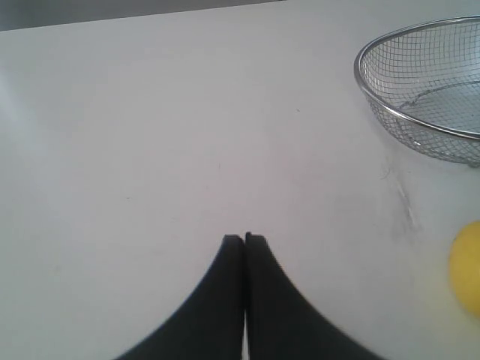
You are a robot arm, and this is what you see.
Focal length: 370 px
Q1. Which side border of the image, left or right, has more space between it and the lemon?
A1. left

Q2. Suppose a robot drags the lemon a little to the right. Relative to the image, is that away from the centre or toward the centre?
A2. away from the centre

